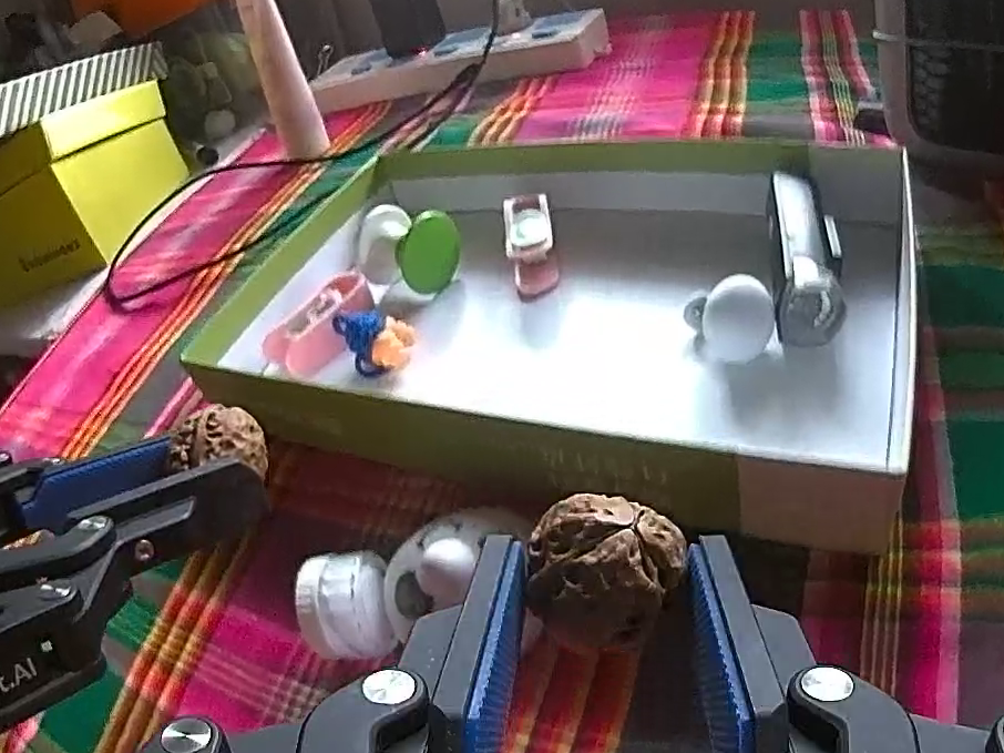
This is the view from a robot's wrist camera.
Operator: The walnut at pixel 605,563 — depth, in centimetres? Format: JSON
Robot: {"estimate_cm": 10.7}
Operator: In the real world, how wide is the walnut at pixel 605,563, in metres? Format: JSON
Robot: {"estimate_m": 0.026}
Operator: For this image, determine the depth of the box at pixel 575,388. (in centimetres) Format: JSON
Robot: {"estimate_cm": 21.9}
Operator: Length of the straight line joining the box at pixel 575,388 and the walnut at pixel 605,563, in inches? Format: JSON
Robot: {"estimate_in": 4.6}
